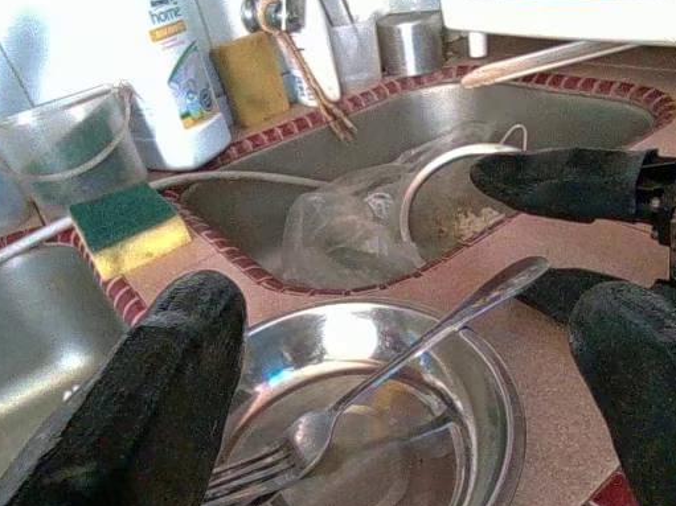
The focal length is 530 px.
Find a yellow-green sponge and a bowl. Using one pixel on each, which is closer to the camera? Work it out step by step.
Yellow-green sponge: pixel (127, 227), depth ≈ 37.7 cm
Bowl: pixel (413, 485), depth ≈ 19.8 cm
Depths: 19.8 < 37.7
Closer to the camera: bowl
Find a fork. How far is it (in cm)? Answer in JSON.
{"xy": [249, 480], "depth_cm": 20.6}
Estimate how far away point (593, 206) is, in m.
0.18
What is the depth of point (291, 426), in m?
0.22
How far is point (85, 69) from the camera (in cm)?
51.8
